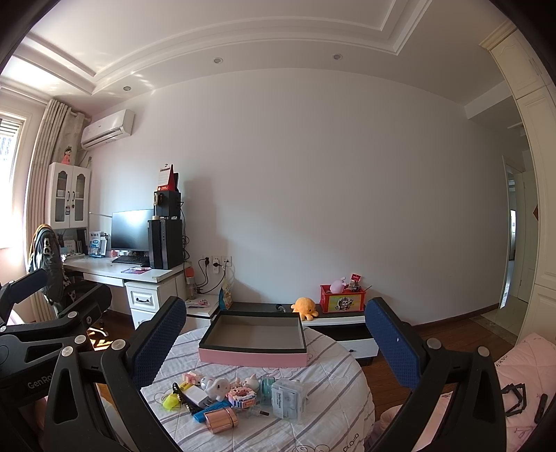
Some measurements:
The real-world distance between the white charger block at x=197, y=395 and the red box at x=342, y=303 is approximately 1.36 m.
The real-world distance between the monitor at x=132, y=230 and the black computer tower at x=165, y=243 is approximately 0.53 m.
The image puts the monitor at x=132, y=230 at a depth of 1.60 m.
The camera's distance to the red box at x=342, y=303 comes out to 1.50 m.
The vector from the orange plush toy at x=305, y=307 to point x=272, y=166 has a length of 1.13 m.
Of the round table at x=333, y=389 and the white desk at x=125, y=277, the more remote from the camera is the white desk.
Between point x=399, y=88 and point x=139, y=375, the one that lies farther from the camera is point x=399, y=88.
